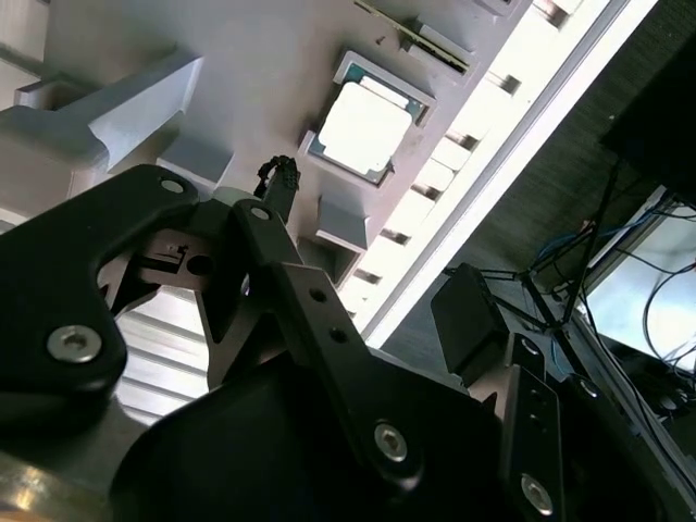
If you measured from the camera, would the spot at column 535, row 54 or the spot at column 72, row 114 be closer? spot at column 72, row 114
Where along the depth axis is the spot at column 657, row 324, counting from the camera in centimetres? No need to be exact. Just the number. 133
How far is the spot at column 150, row 246 from me, looking through this camera in centimetres? No need to be exact. Just the number. 10
Give me the depth of the spot at column 598, row 146. [centimetres] No need to be exact. Just the number. 114
What's the depth of the spot at column 286, row 84 in this frame in centimetres? No need to be exact. Just the number. 24
For this image, determine the depth of the spot at column 412, row 172. [centimetres] No need to be exact. Just the number. 27
Checking: how far is the spot at column 598, row 146 from the spot at column 412, row 172 in centimetres? No need to be exact. Just the number. 110
